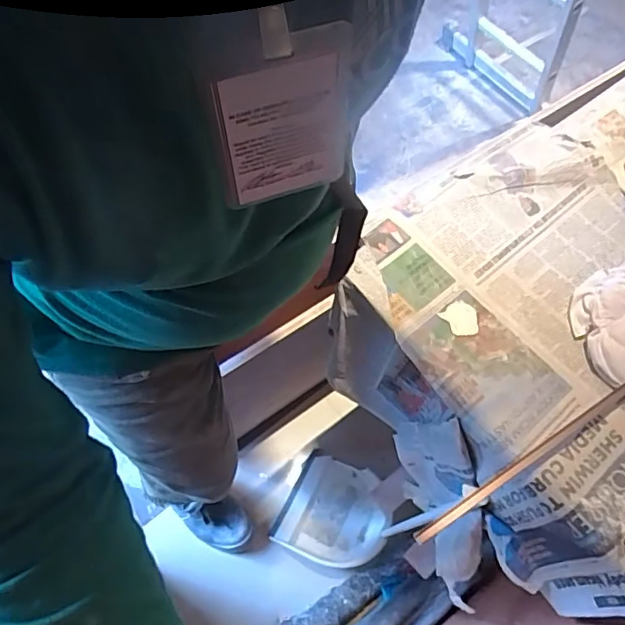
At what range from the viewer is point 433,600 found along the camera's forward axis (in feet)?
3.538

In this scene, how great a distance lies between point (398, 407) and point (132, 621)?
0.496 metres

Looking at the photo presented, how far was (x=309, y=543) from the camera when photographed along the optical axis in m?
1.219

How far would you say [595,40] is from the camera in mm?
1903

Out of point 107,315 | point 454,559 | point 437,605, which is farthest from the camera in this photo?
point 437,605

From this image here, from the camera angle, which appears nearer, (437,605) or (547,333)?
(547,333)

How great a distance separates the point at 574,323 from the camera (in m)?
0.651

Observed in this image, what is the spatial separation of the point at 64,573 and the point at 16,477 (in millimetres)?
79

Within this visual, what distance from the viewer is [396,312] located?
0.651 metres

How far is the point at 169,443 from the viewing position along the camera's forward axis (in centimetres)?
65.9

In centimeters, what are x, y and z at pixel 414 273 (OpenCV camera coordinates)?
(12.9, -5.0, 67.8)

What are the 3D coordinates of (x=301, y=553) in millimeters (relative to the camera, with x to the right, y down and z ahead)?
(-24, 543, 1201)

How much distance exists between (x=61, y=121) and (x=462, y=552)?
75.3 centimetres

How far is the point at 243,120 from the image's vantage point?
0.248 m

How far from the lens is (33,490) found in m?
0.297

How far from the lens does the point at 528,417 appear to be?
0.599 meters

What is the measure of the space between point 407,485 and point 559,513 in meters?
0.307

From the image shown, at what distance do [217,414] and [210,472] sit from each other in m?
0.111

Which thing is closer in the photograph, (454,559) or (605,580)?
(605,580)

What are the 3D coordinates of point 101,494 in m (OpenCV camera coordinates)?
(-0.135, 0.116, 0.341)

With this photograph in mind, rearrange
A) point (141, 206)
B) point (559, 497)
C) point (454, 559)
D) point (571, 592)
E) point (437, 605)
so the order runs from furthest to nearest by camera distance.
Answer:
1. point (437, 605)
2. point (454, 559)
3. point (571, 592)
4. point (559, 497)
5. point (141, 206)

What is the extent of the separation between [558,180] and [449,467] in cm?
42.2
